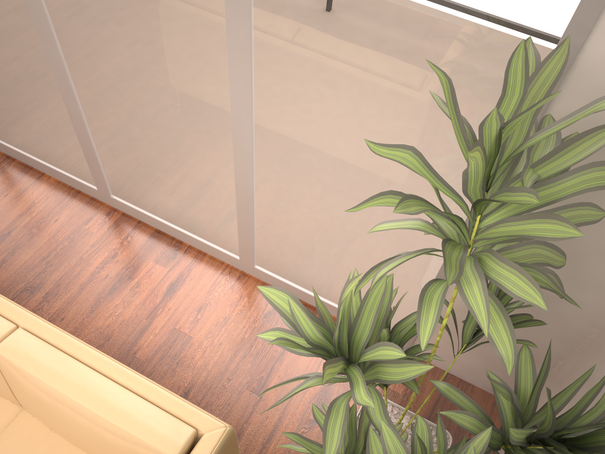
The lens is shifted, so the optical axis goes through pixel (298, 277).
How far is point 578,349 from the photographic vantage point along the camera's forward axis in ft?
7.17

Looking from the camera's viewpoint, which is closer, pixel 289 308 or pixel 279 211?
pixel 289 308

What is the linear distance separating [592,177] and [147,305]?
237cm

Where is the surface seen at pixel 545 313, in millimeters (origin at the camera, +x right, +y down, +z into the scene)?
(1005, 144, 2124)

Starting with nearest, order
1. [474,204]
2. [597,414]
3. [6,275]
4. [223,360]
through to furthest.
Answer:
[474,204]
[597,414]
[223,360]
[6,275]

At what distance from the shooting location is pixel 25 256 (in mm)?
3072

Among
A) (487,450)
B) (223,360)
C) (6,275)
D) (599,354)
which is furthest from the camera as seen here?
(6,275)

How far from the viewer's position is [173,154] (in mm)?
2546

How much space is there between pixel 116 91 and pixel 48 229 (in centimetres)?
119

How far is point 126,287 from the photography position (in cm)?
300

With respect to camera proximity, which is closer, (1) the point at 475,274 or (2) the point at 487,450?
(1) the point at 475,274

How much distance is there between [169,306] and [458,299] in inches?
62.0

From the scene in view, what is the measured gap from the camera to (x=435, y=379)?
2816mm

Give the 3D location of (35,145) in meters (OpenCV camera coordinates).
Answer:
(-1.61, -0.81, 3.18)

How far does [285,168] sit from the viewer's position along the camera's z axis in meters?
2.22

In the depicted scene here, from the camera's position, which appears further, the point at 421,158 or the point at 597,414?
the point at 597,414

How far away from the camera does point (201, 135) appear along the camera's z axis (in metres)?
2.33

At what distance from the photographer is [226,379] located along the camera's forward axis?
8.99 ft

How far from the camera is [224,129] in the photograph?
7.30 feet

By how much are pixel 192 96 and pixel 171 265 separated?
1198 millimetres

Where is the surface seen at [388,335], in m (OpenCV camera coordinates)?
(0.29, 0.19, 1.69)

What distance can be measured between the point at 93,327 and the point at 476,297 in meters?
2.29

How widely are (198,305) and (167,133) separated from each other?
98cm
